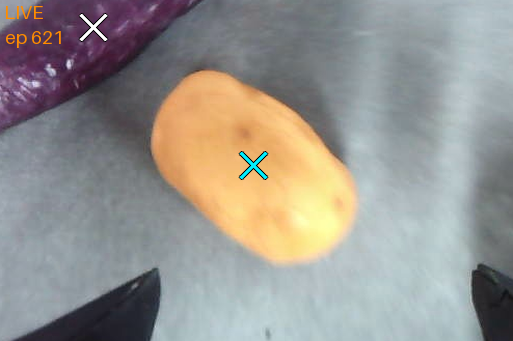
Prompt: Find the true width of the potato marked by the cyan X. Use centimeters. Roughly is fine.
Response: 6 centimeters

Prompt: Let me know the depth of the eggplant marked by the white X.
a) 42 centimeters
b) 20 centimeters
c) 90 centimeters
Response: b)

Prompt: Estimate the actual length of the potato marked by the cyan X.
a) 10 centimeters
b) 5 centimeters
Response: a)

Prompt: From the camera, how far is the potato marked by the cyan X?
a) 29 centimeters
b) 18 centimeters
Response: b)

